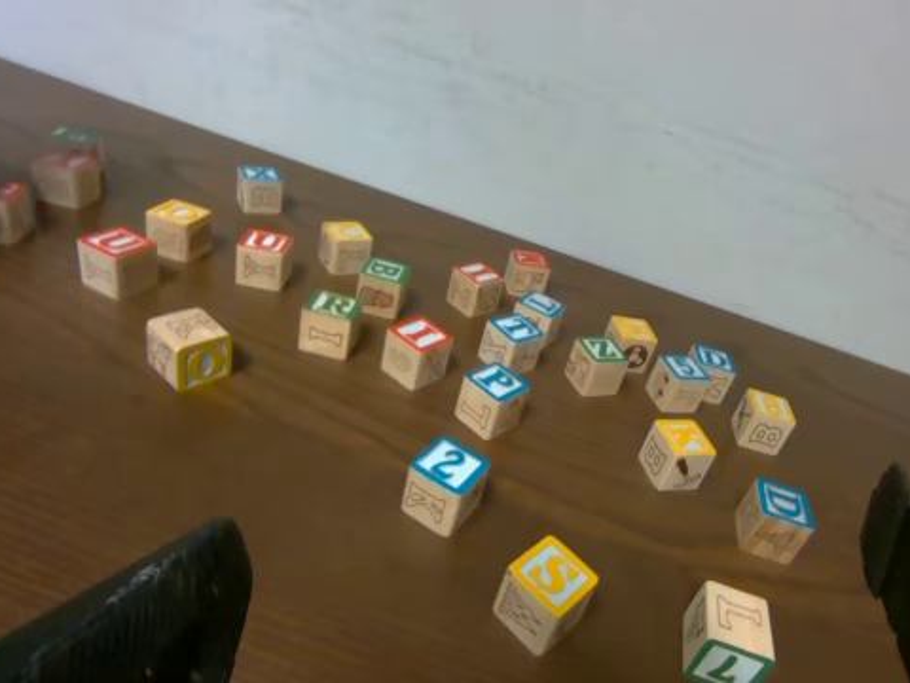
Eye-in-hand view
> If a cloth is pulled across the picture starting from the right edge, which gets covered first: the cube at (448, 471) or the butterfly block at (776, 524)?
the butterfly block
> If the camera were rotated 180 degrees about its viewing axis, would the cube at (448, 471) appear to the left of the gripper?
no
